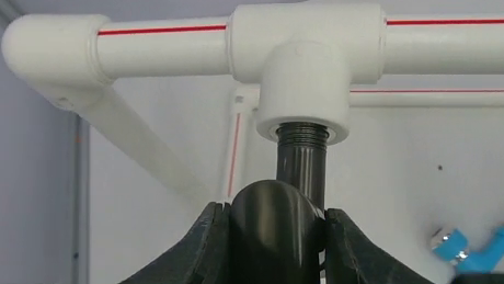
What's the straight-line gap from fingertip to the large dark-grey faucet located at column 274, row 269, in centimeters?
3 centimetres
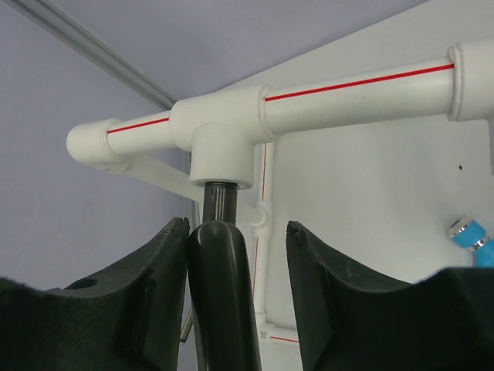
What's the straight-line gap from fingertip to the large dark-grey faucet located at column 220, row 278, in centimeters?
3 centimetres
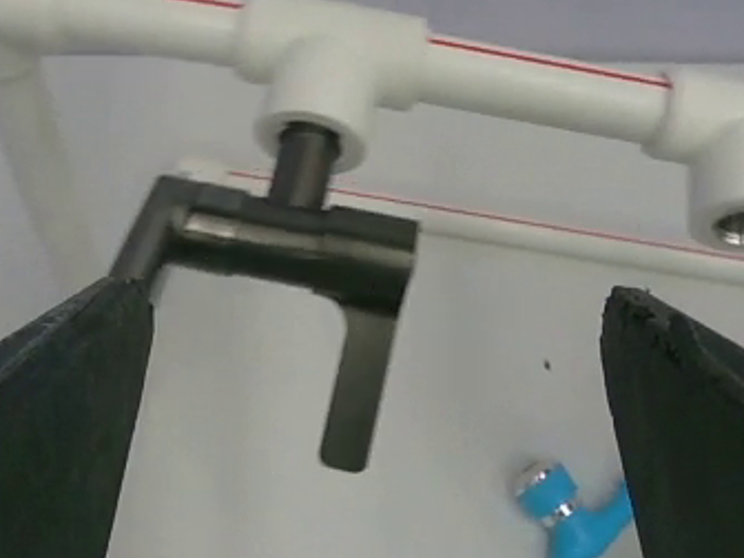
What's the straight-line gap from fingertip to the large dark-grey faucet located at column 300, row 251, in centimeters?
11 centimetres
